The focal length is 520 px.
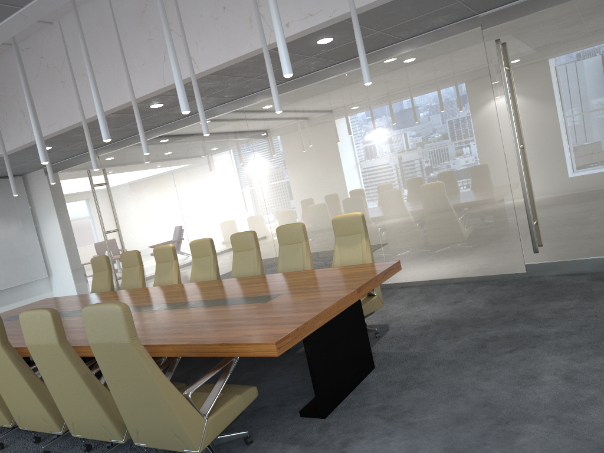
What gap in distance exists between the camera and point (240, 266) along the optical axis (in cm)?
718

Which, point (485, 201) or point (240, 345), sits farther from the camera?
point (485, 201)

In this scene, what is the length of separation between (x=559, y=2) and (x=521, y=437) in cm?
523

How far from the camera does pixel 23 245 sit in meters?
12.3

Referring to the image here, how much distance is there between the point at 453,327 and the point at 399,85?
356 centimetres

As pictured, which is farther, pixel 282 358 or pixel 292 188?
pixel 292 188

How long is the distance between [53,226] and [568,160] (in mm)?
11010

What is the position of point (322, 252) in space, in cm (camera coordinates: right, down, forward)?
(34, 42, 862)

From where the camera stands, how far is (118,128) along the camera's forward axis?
9.25 meters

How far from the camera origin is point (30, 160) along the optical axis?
1062 cm

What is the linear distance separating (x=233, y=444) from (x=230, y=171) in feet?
19.3

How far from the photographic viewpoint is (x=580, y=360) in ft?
14.0

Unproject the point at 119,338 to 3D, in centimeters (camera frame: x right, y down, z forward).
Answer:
(-117, 71, 334)

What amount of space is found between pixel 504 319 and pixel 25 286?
11.1 meters

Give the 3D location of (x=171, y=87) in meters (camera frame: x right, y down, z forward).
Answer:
(-1.72, -1.85, 6.93)

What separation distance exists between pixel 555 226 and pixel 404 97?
2674 mm

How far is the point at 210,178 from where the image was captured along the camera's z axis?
31.5ft

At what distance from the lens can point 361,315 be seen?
496cm

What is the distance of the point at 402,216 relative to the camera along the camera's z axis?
7.77m

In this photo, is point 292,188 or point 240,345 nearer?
point 240,345

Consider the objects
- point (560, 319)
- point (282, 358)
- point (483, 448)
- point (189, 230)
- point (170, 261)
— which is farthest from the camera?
point (189, 230)

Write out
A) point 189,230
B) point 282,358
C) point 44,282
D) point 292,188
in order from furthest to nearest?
point 44,282, point 189,230, point 292,188, point 282,358

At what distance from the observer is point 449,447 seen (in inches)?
135
